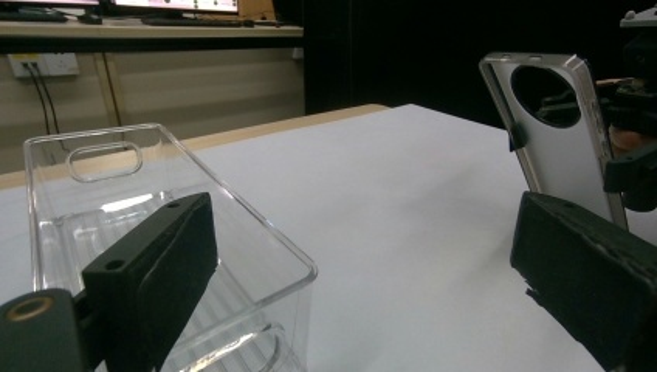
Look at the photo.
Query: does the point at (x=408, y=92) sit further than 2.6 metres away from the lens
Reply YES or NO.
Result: NO
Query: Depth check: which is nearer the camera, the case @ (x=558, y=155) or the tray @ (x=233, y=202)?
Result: the tray
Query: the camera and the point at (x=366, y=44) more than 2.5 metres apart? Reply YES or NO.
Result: NO
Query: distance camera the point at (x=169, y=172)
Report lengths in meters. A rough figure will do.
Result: approx. 0.31 metres
